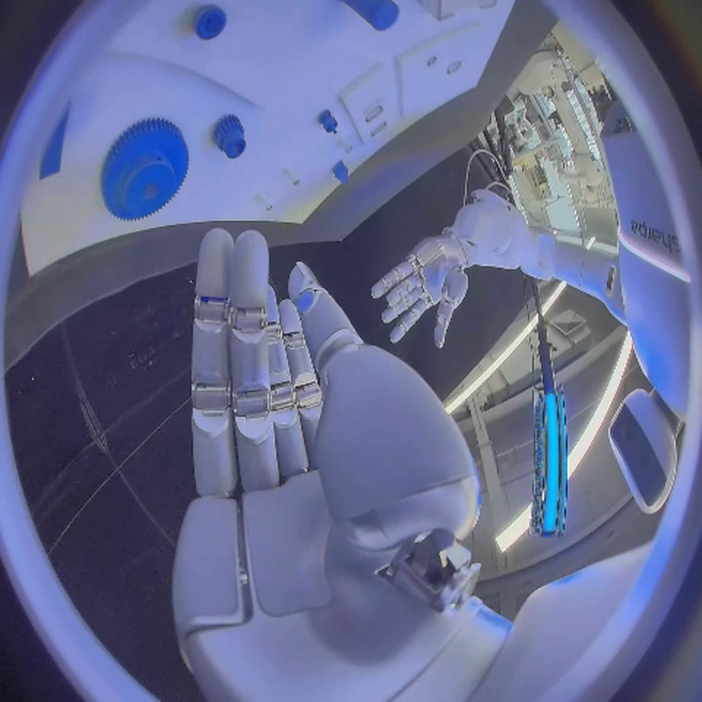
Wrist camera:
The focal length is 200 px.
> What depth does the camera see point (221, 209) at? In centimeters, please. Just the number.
16.7
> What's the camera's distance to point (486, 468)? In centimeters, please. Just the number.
195.9
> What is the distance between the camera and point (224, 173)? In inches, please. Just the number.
5.1
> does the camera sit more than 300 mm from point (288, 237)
Yes.
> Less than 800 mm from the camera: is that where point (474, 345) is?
No.
